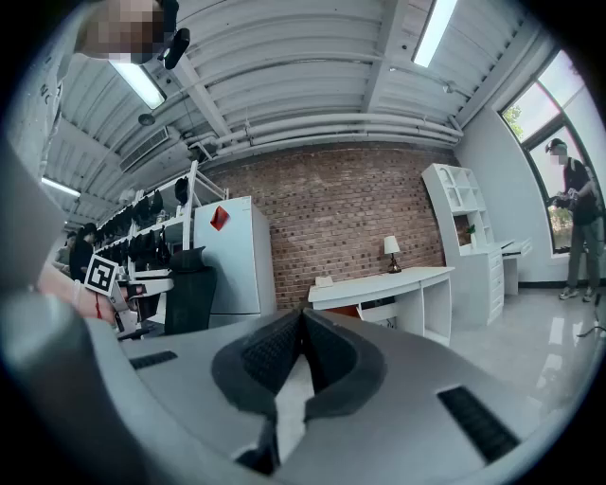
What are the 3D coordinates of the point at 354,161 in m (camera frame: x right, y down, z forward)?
(0.669, -1.019, 1.643)

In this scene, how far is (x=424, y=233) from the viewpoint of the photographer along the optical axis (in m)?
1.454

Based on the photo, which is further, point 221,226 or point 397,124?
point 397,124

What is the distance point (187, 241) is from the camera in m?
0.919

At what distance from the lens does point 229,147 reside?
1.489 metres

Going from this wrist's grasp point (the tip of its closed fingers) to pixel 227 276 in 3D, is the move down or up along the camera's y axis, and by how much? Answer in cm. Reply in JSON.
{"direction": "down", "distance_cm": 19.0}

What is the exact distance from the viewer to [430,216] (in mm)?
1478

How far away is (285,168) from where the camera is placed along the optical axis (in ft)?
5.508

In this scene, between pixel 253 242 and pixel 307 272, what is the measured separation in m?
0.728

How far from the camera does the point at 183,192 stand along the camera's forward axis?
928mm

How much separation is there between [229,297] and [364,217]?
150.7 centimetres

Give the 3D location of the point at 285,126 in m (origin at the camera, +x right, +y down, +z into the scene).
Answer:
(-0.188, -1.269, 1.336)

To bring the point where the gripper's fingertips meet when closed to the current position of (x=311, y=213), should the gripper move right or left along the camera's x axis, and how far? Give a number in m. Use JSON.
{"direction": "right", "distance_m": 0.103}

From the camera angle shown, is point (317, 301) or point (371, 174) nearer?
point (317, 301)

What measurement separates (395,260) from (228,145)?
2.452 metres

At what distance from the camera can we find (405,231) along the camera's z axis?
1475mm

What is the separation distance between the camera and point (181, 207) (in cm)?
100.1

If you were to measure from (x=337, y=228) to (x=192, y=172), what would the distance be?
4.992 ft

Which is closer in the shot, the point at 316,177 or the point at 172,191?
the point at 172,191

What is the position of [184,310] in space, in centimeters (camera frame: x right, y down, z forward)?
(-70.3, 41.3, 65.9)

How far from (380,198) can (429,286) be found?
1090 mm

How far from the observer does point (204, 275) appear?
746mm

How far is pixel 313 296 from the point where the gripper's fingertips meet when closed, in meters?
0.931

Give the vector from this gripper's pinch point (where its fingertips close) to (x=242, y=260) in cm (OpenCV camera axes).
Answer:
(-39.4, 7.6, 81.4)

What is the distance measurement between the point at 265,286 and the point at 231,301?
29.2cm
